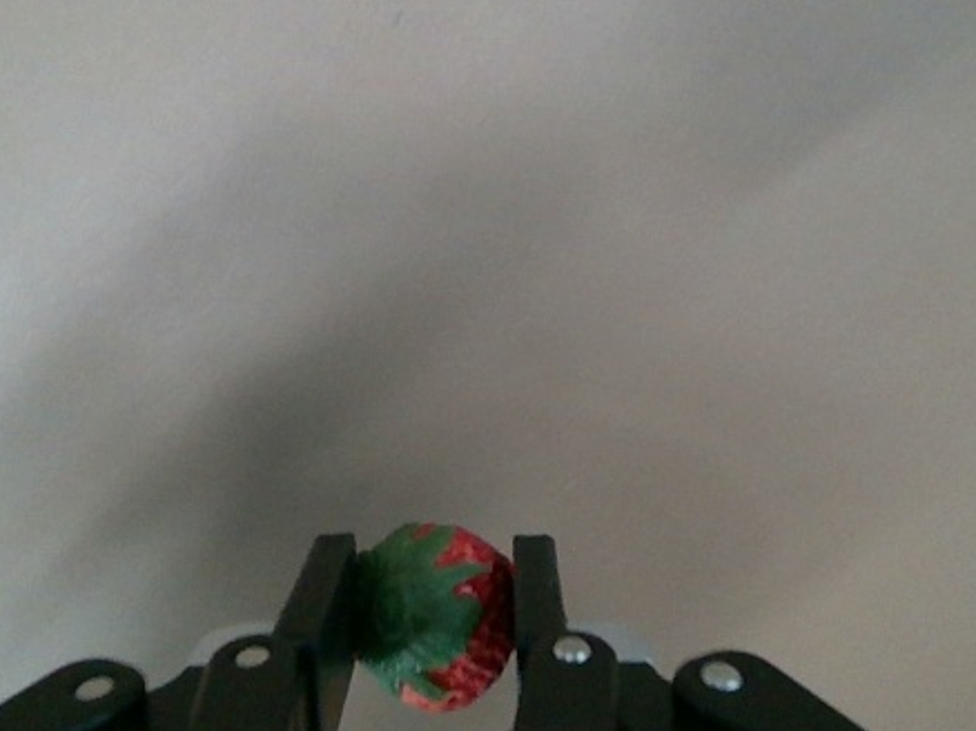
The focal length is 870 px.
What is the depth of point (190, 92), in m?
0.288
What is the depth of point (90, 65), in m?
0.287
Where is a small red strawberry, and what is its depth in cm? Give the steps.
Pixel: (433, 587)
Edges: (433, 524), (433, 709)
Size in the image = 709 - 524 = 185 px
Physical size ≈ 3.2 cm
Distance from the camera = focal length * physical size / size in the image = 870 * 3.2 / 185 = 15.0 cm
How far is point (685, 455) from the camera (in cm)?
32.4
